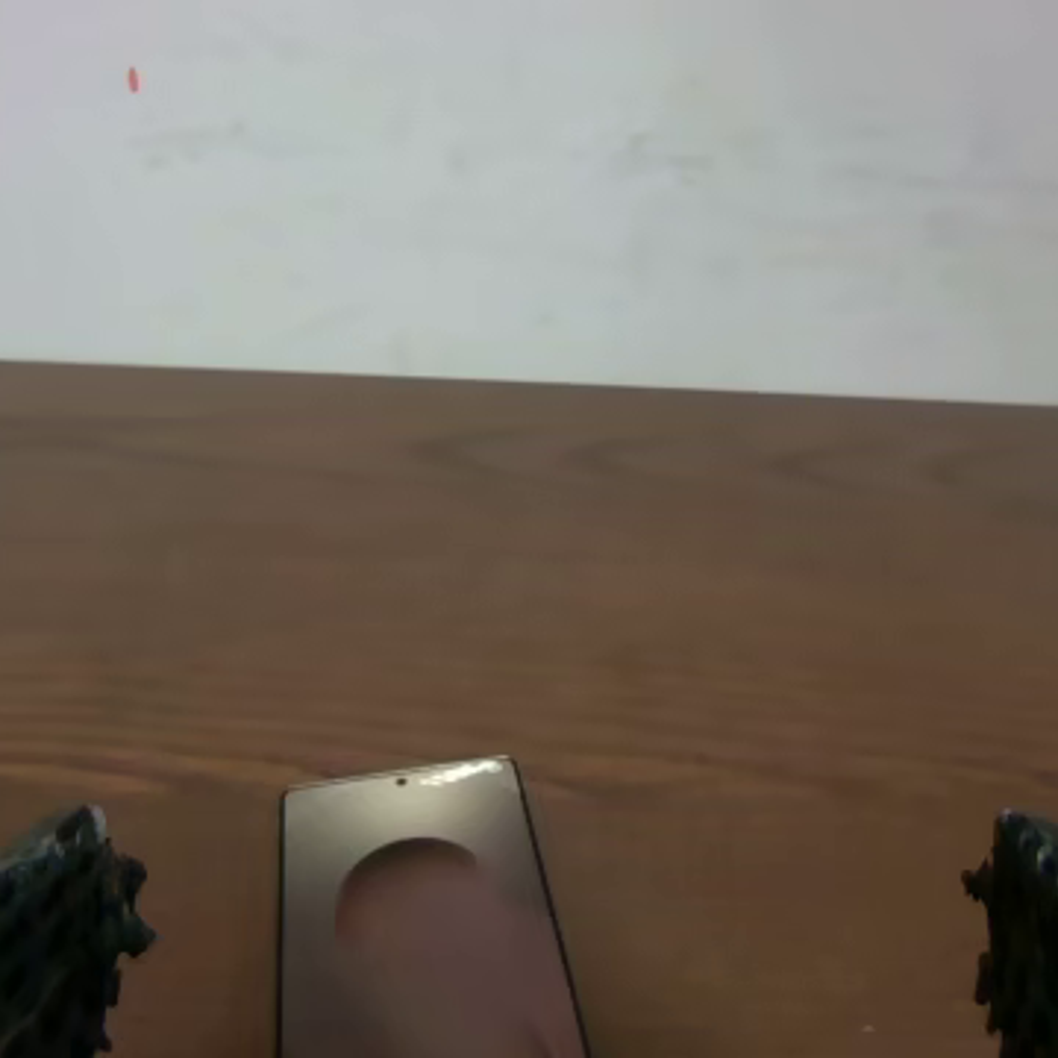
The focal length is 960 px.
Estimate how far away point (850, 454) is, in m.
0.55
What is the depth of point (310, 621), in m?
0.38
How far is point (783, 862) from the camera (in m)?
0.30
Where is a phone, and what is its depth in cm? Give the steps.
Position in the image: (424, 968)
Opposite edges: (280, 908), (551, 908)
Size in the image = 551 − 280 = 271 px
True size ≈ 7.8 cm
Distance = focal length × true size / size in the image = 960 × 7.8 / 271 = 27.6 cm
